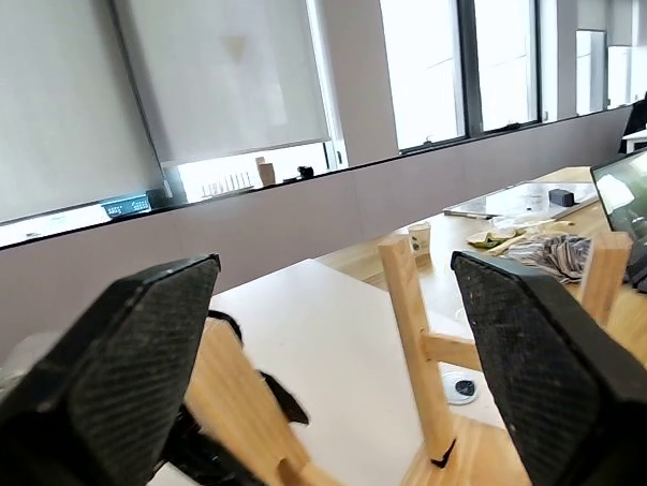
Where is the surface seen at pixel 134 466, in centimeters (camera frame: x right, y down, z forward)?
(-3.7, 4.4, 6.4)

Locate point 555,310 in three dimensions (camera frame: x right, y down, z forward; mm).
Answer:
(43, 13, 60)

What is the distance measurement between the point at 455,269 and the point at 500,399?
3.8 cm

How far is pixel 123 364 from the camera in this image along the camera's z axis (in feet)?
0.200

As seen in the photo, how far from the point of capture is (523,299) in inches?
2.58

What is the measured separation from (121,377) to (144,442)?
0.056 feet

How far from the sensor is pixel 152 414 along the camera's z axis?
0.225 feet

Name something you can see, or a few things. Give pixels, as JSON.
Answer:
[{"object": "small round grey disc", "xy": [457, 387]}]

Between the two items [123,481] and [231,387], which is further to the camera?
[231,387]

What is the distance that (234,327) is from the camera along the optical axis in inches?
9.40

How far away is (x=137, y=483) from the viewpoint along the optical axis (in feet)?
0.211

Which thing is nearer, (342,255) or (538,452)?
(538,452)

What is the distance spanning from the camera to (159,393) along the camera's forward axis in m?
0.070

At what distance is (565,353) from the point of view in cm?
5.5

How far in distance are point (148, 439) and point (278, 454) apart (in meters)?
0.164

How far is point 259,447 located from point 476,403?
0.314 meters

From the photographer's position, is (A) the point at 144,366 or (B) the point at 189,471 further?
(B) the point at 189,471

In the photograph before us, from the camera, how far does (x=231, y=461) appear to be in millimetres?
181
